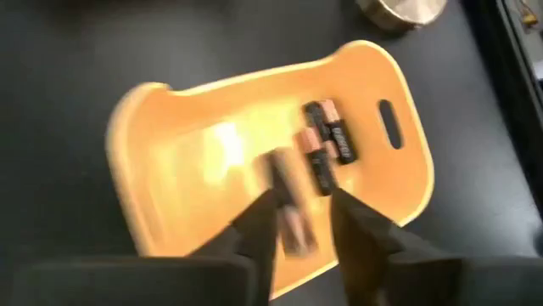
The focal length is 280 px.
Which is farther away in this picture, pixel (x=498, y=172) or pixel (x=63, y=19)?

Pixel (x=498, y=172)

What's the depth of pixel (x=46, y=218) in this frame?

5.6 inches

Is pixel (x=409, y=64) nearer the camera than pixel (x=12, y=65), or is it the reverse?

Pixel (x=12, y=65)

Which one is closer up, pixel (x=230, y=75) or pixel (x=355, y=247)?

Pixel (x=355, y=247)

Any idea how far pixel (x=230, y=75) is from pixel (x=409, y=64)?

6.4 inches

